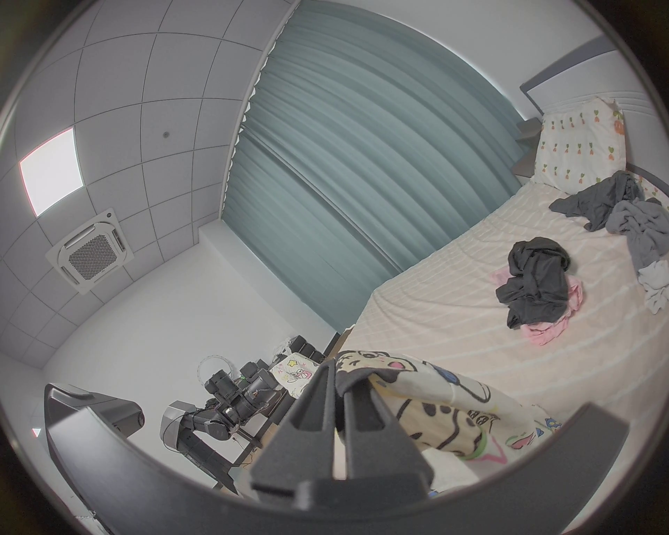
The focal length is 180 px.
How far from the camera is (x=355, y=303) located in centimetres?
231.5

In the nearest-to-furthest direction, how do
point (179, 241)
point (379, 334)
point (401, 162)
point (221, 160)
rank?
point (379, 334), point (401, 162), point (221, 160), point (179, 241)

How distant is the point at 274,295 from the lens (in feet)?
8.85

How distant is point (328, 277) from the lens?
7.593 feet

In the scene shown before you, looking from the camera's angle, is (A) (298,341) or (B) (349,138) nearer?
(B) (349,138)

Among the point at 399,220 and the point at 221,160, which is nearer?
the point at 399,220

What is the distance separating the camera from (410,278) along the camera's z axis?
4.335 ft

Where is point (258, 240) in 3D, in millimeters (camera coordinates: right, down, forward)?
(-1154, -416, 2610)

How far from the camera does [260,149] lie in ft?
5.80

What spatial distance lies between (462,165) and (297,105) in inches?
61.01

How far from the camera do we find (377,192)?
1.48 metres

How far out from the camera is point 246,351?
7.689 ft

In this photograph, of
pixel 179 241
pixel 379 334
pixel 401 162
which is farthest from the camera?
pixel 179 241

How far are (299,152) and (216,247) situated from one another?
6.563 ft

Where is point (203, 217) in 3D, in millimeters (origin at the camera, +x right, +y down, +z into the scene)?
(-2134, -813, 2475)

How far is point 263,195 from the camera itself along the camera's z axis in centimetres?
211.6

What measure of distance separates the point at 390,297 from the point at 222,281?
262.0 cm

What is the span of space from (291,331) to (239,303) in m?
0.95

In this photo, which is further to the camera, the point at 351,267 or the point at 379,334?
the point at 351,267

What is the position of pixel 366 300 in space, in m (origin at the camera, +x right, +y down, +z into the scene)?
(0.400, 0.409, 2.195)

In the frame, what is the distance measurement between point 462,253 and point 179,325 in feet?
10.96

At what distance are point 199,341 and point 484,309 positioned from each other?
307.1cm

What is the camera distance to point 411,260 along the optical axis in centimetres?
165.3
